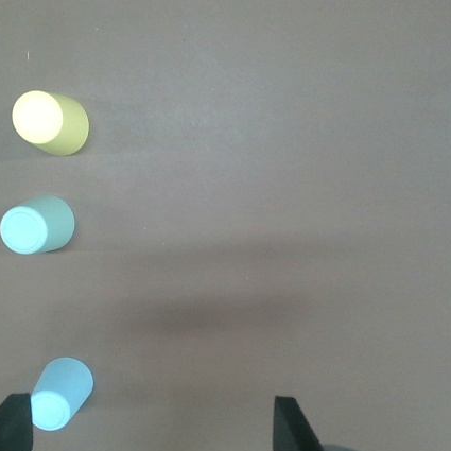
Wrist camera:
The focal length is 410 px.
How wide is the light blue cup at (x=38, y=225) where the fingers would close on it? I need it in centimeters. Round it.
6

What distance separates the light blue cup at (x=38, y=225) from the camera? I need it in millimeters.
471

